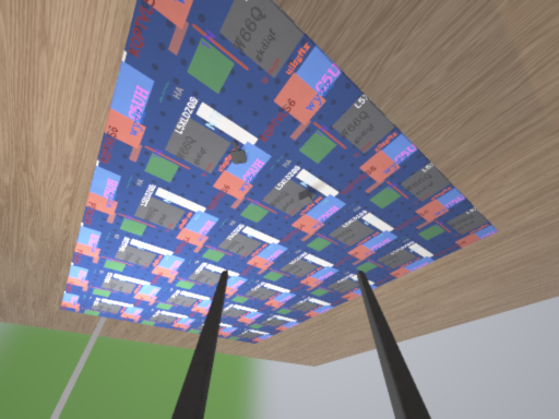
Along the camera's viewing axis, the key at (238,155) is 16.2 inches out.
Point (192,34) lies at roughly 11.4 inches from the camera.
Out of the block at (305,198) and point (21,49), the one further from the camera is point (21,49).
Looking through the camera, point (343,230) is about 22.8 inches away.
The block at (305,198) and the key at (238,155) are 6.1 inches apart.
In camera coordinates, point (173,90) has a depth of 13.2 inches.
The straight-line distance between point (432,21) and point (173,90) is 46.0 inches.
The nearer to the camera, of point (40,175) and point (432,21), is point (432,21).
